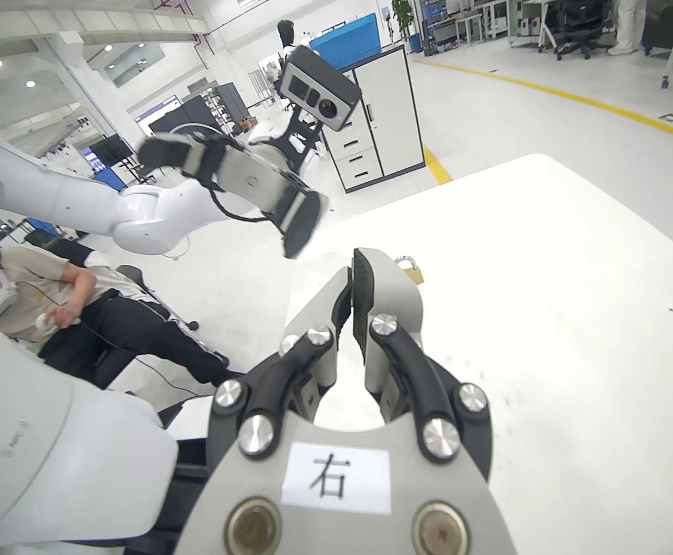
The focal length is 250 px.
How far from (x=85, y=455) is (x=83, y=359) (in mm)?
939

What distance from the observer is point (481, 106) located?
2.780m

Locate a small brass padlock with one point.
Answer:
(410, 273)

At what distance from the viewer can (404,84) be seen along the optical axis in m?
1.710

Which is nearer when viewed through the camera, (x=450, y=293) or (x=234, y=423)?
(x=234, y=423)

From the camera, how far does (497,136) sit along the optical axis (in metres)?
2.201

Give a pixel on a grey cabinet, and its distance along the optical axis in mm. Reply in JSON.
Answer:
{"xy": [376, 126], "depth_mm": 1908}

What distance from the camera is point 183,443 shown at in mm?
685

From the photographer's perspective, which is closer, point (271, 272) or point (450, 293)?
point (450, 293)

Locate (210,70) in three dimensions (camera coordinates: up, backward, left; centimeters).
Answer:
(429.6, -521.2, 278.4)

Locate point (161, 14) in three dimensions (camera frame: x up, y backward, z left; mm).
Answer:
(4955, -4405, 3466)

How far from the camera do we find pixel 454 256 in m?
0.418

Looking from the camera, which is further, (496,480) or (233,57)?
(233,57)

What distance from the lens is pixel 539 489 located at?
0.654 ft

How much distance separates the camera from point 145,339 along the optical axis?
0.944m

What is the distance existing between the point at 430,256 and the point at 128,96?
7.052 m

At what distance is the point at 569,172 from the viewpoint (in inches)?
17.61

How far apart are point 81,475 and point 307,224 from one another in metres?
0.419

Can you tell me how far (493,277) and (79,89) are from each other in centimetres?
594.1
